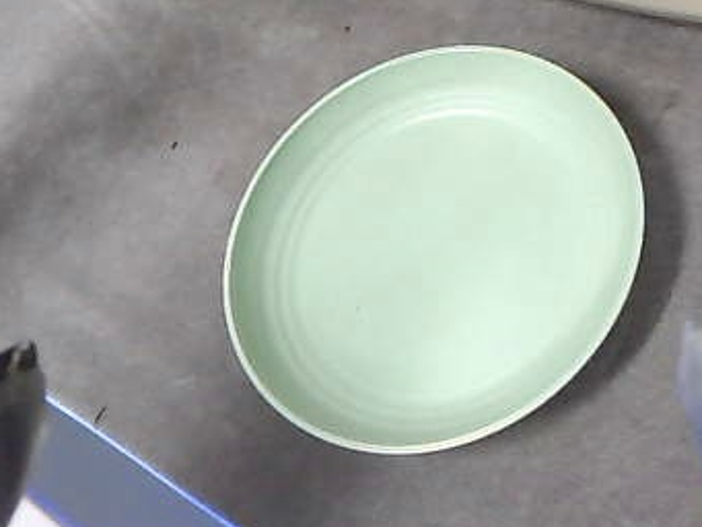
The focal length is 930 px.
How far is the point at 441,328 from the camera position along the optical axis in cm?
41.2

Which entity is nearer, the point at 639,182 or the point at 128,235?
the point at 639,182

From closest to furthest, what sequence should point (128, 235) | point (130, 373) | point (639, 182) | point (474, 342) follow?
point (639, 182) → point (474, 342) → point (130, 373) → point (128, 235)

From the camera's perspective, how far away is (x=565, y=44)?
17.77 inches

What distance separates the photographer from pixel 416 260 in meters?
0.430

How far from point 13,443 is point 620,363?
0.300 m

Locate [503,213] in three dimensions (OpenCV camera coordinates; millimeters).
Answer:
(70, -23, 421)

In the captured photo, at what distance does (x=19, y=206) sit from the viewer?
575 mm

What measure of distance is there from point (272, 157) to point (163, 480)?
16.4 cm

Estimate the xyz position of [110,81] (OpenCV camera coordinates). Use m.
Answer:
(-0.154, -0.117, 0.590)

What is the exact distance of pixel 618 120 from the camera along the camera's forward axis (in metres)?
0.422

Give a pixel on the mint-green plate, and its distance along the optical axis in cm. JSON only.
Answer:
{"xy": [439, 243], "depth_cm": 42.9}

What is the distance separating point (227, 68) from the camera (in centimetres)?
54.8

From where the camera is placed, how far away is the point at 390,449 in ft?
1.236

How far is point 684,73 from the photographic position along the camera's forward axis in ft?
1.367

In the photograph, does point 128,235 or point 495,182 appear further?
point 128,235

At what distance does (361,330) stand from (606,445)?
0.120 m

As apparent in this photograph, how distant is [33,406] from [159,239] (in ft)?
1.296
